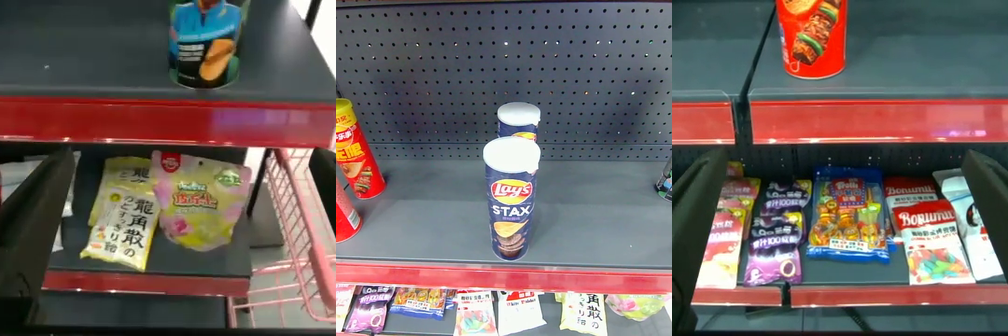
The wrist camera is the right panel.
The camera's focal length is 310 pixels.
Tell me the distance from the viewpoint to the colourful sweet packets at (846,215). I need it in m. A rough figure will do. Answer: 0.64
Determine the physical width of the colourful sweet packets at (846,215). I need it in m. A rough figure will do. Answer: 0.15
